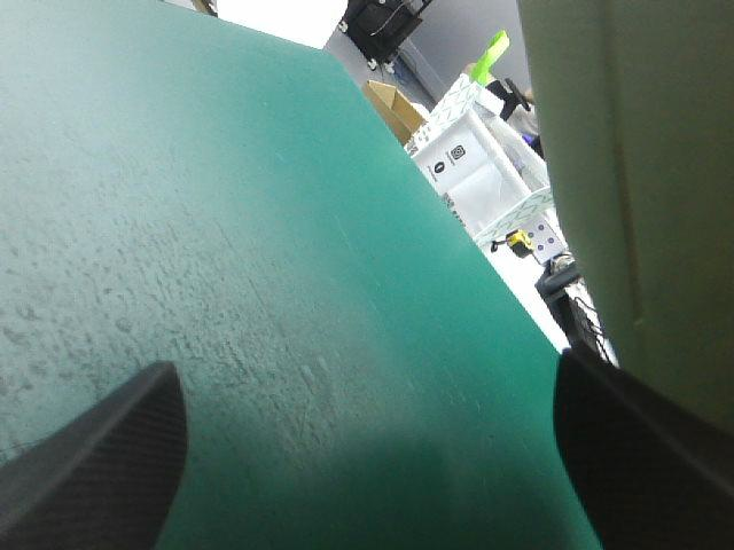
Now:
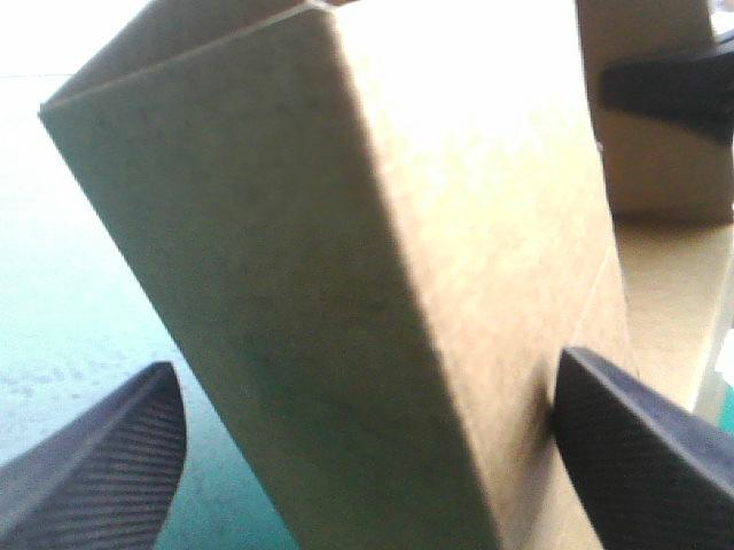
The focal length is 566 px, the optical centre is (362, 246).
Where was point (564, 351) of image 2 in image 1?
moved
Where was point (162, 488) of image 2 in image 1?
on the gripper
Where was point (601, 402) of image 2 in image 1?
on the gripper
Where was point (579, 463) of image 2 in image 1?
on the gripper
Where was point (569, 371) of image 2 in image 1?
on the gripper
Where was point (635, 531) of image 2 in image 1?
on the gripper
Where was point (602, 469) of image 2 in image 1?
on the gripper
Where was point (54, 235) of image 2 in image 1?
out of view
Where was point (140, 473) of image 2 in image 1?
on the gripper
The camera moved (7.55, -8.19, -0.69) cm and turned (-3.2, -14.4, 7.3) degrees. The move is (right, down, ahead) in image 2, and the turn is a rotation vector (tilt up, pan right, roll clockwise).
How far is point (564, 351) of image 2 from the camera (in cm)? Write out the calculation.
In image 1: it moved, so can't triangulate
Estimated depth: about 11.5 cm
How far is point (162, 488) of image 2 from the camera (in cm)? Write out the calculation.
In image 1: it moves with the camera, so can't triangulate
Estimated depth: about 10.8 cm
